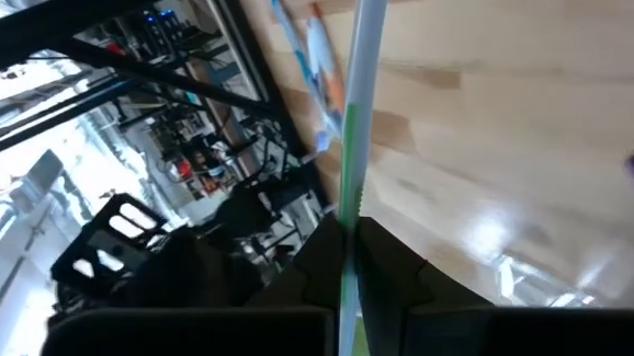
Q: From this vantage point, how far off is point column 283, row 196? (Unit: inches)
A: 24.4
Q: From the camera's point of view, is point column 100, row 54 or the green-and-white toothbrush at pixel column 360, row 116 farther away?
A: point column 100, row 54
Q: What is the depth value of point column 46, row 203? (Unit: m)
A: 3.977
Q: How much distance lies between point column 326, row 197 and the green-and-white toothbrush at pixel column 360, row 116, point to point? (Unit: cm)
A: 55.2
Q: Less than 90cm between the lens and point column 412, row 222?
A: Yes.
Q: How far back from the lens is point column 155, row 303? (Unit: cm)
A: 19.7
